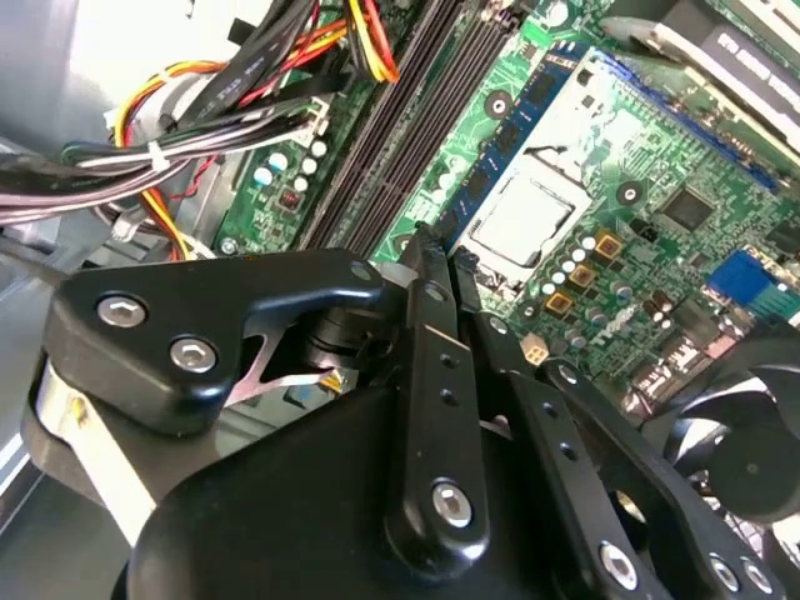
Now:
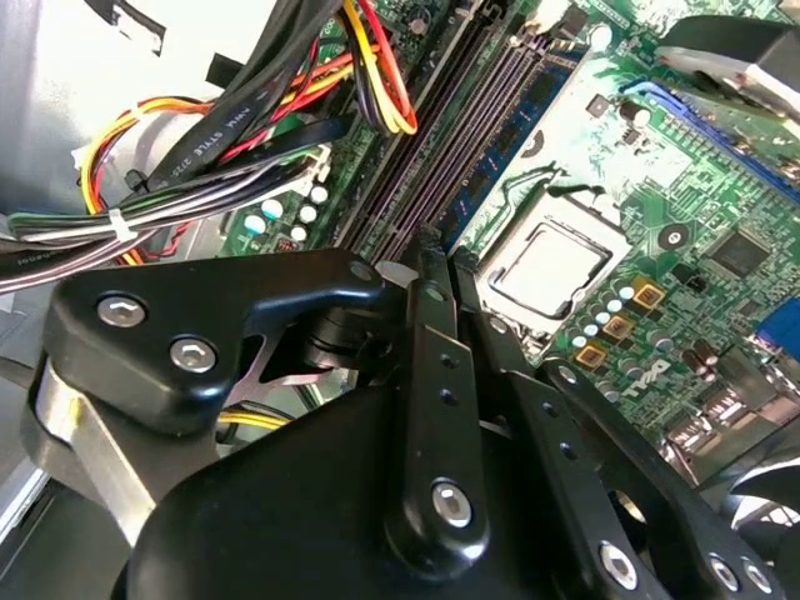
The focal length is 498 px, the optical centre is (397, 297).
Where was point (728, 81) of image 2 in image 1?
[650, 42]
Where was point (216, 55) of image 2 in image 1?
[236, 19]
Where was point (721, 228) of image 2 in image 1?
[671, 185]
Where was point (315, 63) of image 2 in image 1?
[316, 25]
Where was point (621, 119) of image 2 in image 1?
[579, 85]
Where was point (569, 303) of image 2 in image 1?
[538, 253]
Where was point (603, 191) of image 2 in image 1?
[565, 151]
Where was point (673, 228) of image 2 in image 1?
[628, 185]
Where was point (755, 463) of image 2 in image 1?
[700, 391]
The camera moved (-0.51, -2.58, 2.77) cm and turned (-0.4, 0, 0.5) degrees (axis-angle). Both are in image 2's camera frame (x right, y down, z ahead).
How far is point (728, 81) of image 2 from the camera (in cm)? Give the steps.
Same point in image 1: (650, 42)
Lens distortion: small
Corrected for the turn = (650, 42) rotated by (0.4, 0, -0.5) degrees = (649, 35)
Parallax in x = 649 - 728 = -79 px
Pixels from centre = 649 - 397 = 252 px
Depth = (focal length × move right - pixels from centre × move ahead) / parallax = (498 × (-0.51) - 252 × 2.77) / (-79) = (-253.98 - 698.04) / (-79) = -952.02 / (-79) = 12.1 cm
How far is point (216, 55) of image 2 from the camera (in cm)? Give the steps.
Same point in image 1: (236, 19)
Lens distortion: small
Corrected for the turn = (236, 19) rotated by (0.4, 0, -0.5) degrees = (233, 16)
Parallax in y = 16 - 55 = -39 px
Pixels from centre = 16 - 297 = -281 px
Depth = (focal length × move down - pixels from centre × move ahead) / parallax = (498 × (-2.58) - (-281) × 2.77) / (-39) = (-1284.84 - (-778.37)) / (-39) = -506.47 / (-39) = 13.0 cm
